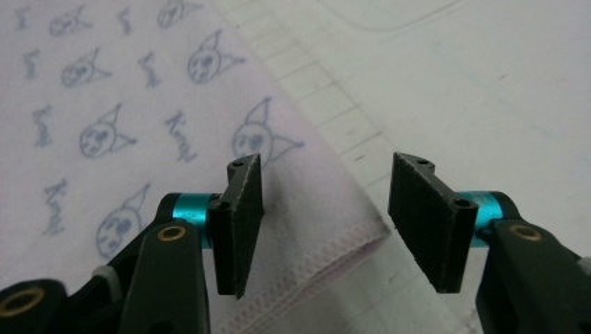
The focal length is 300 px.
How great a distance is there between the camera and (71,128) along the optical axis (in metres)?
0.165

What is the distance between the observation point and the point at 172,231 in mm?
70

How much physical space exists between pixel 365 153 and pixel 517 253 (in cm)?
8.2

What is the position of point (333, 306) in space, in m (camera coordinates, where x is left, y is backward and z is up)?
(-0.014, -0.108, -0.050)

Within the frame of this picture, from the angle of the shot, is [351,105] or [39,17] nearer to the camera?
[351,105]

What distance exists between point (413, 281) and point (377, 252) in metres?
0.017

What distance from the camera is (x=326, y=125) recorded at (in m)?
0.148

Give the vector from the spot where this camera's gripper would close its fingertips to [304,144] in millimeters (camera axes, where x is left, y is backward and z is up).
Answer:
(5, -5, 15)

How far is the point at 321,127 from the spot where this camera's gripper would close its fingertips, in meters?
0.043

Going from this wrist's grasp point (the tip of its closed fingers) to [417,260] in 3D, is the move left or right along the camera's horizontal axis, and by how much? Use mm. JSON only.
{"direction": "right", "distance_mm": 24}

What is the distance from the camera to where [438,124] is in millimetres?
142

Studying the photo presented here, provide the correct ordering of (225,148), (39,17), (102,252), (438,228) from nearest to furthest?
1. (438,228)
2. (102,252)
3. (225,148)
4. (39,17)

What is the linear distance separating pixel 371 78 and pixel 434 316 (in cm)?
11.4

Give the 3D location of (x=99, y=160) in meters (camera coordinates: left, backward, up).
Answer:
(0.096, -0.148, 0.003)

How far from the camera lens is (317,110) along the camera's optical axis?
0.501ft

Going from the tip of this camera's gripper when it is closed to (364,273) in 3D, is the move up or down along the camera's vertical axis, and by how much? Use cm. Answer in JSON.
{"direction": "down", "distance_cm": 3.3}

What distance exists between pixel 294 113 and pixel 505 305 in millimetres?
98

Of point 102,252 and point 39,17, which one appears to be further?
point 39,17

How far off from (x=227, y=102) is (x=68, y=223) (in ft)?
0.285

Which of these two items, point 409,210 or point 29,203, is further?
point 29,203

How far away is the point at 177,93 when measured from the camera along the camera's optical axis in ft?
0.546

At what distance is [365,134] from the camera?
14.3 cm

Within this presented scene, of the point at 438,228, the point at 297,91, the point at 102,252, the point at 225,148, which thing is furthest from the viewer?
the point at 297,91

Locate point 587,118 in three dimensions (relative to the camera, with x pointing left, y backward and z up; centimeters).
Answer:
(-13.2, -13.6, 2.2)

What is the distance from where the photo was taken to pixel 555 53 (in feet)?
0.514

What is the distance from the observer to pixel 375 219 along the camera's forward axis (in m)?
0.091
